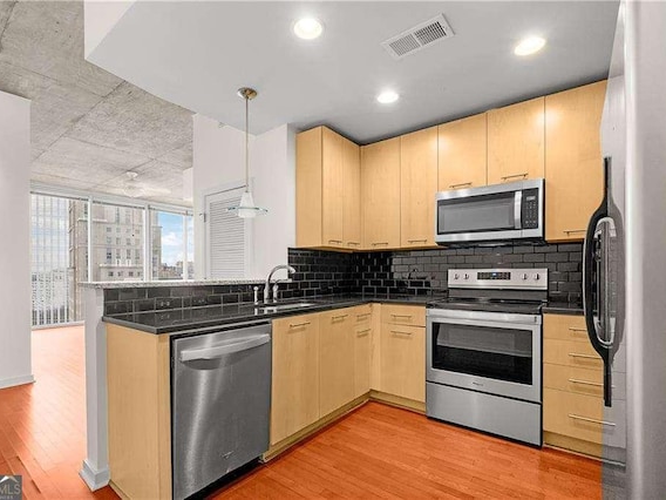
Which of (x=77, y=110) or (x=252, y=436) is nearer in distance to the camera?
(x=252, y=436)

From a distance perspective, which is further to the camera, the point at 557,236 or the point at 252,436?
the point at 557,236

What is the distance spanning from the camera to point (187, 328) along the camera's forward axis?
1.67 meters

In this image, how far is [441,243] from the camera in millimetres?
3056

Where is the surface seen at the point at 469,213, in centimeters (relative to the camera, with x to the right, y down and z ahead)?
(111, -30, 289)

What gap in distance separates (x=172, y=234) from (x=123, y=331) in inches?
274

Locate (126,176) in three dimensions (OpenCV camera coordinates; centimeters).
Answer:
(-375, -133, 620)

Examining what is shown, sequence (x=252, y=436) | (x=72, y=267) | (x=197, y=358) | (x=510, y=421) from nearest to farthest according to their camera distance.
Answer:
1. (x=197, y=358)
2. (x=252, y=436)
3. (x=510, y=421)
4. (x=72, y=267)

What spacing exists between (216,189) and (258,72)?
1.86 metres

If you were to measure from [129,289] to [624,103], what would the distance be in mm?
2285

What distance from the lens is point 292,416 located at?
2272mm

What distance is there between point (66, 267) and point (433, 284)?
6.98m

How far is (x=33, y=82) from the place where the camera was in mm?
3179

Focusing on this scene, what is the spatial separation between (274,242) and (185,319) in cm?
146

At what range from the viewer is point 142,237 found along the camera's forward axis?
7582 mm

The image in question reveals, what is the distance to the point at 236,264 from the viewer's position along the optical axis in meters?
3.66

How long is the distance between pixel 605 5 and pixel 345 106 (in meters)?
1.63

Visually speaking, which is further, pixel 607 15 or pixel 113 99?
pixel 113 99

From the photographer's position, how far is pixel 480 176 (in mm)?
2873

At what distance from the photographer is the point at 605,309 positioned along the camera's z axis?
3.37 feet

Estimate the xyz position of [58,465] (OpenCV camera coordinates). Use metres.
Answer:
(-1.66, 1.29, 2.04)

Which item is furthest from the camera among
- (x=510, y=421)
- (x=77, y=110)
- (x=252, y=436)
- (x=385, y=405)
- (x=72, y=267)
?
(x=72, y=267)

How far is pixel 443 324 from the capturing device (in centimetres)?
269
